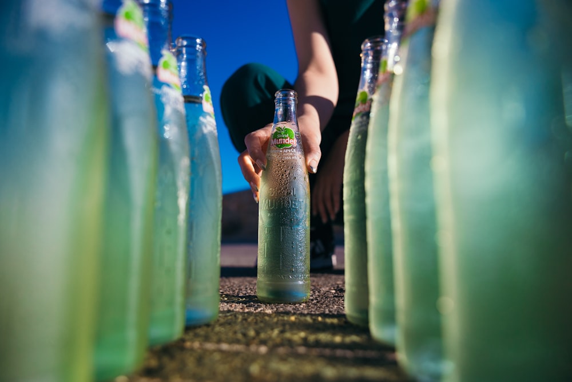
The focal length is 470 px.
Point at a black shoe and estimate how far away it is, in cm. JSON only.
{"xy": [321, 247], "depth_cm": 89.1}
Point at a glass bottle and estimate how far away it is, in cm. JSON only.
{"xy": [201, 184], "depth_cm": 41.7}
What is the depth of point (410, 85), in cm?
32.5
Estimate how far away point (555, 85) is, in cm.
29.1
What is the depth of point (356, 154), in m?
0.435
